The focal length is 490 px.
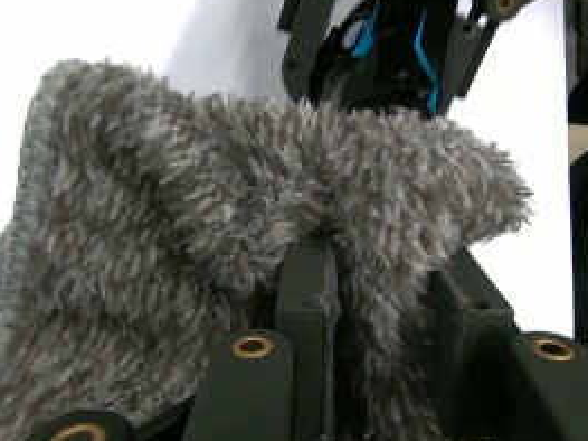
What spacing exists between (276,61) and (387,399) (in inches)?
6.22

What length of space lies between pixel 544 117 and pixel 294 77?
5.48 inches

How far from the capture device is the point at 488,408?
0.239 ft

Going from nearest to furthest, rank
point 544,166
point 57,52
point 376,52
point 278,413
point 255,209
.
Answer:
point 278,413, point 255,209, point 376,52, point 57,52, point 544,166

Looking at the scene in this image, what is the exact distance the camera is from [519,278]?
0.18 meters

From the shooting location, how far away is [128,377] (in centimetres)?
9.5

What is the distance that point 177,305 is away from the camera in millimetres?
95

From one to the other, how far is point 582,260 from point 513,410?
0.26 m

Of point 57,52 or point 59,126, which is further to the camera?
point 57,52

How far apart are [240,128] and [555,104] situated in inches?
7.66

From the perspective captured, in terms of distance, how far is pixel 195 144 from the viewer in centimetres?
9.1

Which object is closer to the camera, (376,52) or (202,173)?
(202,173)

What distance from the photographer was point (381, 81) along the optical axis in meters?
0.13

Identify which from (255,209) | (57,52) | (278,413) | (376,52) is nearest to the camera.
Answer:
(278,413)

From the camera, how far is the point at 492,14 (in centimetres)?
13.5

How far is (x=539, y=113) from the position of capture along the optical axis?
221 millimetres

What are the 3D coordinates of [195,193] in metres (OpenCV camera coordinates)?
(-0.017, -0.005, 0.089)

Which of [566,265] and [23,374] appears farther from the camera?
[566,265]

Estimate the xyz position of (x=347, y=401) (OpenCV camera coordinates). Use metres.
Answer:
(0.010, 0.032, 0.085)

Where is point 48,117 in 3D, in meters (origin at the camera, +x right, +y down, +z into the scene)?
(-0.044, -0.018, 0.091)

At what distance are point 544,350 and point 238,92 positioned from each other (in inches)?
6.10

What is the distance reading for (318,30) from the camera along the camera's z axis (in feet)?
0.46

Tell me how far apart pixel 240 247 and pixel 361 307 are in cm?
2.4
